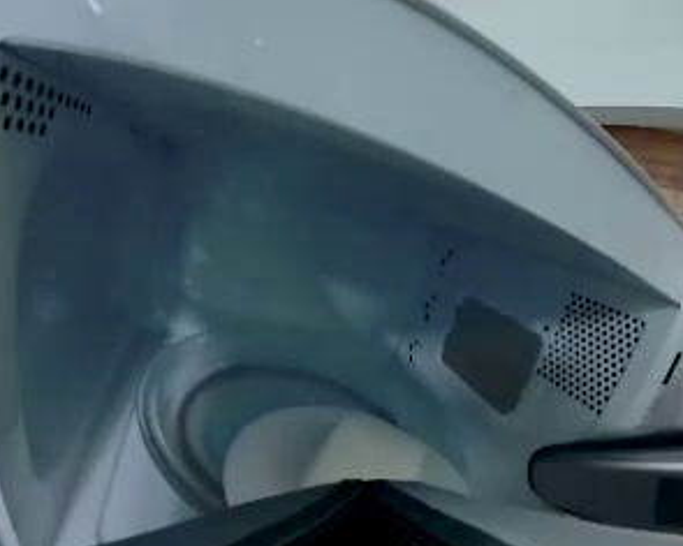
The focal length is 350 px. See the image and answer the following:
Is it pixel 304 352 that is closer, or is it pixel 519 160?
pixel 519 160

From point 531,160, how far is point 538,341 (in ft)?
0.626

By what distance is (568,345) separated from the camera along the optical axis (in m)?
0.206

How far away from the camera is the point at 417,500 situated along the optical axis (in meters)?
0.082

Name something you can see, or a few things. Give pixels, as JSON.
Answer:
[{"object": "glass turntable", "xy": [181, 415]}]

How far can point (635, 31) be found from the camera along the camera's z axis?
2.024ft

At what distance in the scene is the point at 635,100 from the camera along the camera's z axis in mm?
620

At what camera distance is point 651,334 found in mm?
155

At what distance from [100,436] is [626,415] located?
303mm

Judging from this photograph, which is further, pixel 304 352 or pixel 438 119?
pixel 304 352

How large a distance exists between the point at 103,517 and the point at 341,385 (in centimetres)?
22.2

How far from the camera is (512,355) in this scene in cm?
25.1

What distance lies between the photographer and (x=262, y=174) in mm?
317

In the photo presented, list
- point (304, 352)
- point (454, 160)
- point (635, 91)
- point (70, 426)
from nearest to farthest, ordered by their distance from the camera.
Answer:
point (454, 160) < point (70, 426) < point (304, 352) < point (635, 91)

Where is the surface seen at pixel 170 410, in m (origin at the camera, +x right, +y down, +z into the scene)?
(-0.115, 0.090, 0.210)

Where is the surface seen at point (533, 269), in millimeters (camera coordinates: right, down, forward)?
(149, -5, 251)

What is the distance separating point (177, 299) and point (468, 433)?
29.7 centimetres

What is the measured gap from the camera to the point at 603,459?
106 millimetres
